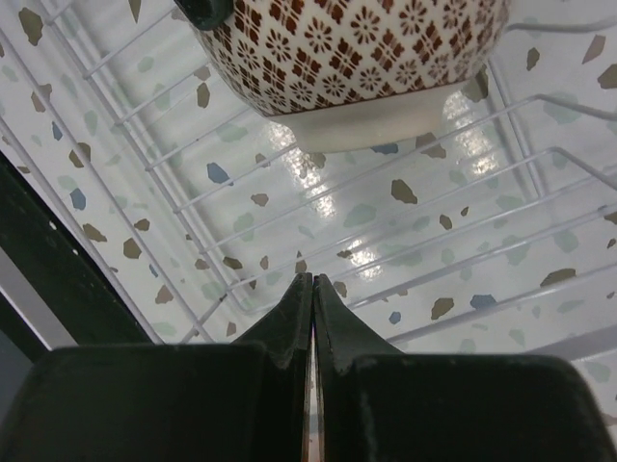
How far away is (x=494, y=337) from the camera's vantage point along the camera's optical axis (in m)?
0.25

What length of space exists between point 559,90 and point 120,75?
0.25 metres

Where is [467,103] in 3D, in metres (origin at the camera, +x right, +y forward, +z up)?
(0.082, 0.204, 0.072)

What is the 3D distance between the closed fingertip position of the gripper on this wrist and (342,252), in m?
0.10

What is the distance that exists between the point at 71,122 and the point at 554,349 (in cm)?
28.8

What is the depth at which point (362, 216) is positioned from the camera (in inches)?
9.25

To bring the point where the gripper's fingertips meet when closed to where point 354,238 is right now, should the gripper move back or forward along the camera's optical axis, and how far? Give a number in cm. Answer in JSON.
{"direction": "forward", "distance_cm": 9.1}

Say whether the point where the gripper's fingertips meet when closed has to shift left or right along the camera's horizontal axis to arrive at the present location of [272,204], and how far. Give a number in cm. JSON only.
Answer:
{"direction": "left", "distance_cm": 2.6}

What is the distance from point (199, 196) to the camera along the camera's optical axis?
0.25m

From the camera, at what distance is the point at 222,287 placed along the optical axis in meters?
0.27

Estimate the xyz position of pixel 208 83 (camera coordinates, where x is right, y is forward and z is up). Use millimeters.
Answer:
(-63, 221, 90)

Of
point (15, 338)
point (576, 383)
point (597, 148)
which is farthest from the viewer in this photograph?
point (15, 338)

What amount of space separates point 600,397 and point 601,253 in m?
0.11

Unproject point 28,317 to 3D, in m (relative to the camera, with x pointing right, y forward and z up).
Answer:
(-0.115, 0.150, -0.032)

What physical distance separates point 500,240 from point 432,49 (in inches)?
6.39

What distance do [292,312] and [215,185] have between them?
0.16m

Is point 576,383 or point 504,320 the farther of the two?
point 504,320

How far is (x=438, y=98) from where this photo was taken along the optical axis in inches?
4.40

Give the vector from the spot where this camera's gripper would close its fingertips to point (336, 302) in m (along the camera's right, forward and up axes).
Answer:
(0.007, -0.038, -0.001)

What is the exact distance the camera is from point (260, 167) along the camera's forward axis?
23.4cm

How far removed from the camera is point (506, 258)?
230 mm

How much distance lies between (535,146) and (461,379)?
0.21m

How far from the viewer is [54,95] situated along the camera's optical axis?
0.781 ft

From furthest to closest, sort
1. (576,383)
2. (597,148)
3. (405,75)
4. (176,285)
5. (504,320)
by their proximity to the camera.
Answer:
(176,285)
(504,320)
(597,148)
(405,75)
(576,383)

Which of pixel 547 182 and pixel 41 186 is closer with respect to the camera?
pixel 547 182

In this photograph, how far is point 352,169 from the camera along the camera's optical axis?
22.6cm

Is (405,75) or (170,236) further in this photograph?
(170,236)
